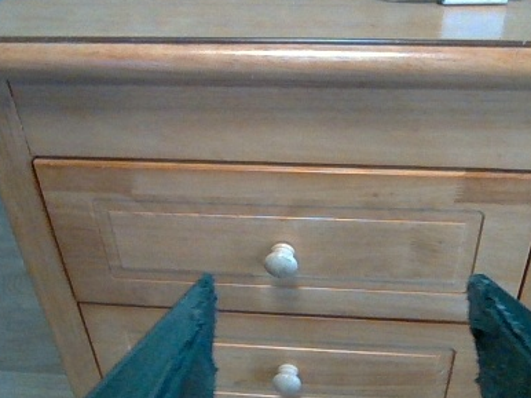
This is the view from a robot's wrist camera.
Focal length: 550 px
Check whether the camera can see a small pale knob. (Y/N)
Y
